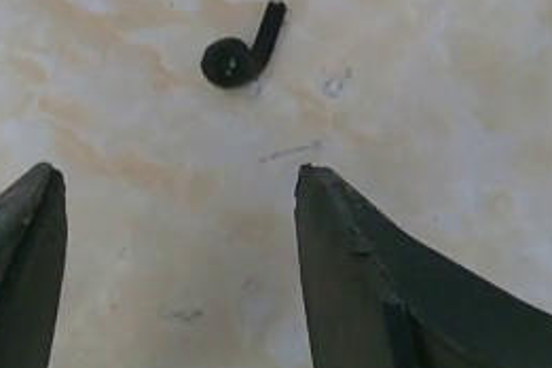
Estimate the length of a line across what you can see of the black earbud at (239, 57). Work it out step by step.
Real size ~ 2.7 cm
Edges: (209, 79), (281, 27)
Size in pixels = sqrt((281 - 209)**2 + (79 - 27)**2) = 89 px
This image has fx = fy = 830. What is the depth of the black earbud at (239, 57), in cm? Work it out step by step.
Distance = focal length * real size / size in pixels = 830 * 2.7 / 89 = 25.2 cm
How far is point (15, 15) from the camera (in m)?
0.258
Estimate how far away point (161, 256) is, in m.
0.240
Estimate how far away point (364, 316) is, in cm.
9.3
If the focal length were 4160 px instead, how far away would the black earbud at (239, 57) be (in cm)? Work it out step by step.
Distance = focal length * real size / size in pixels = 4160 * 2.7 / 89 = 126.2 cm
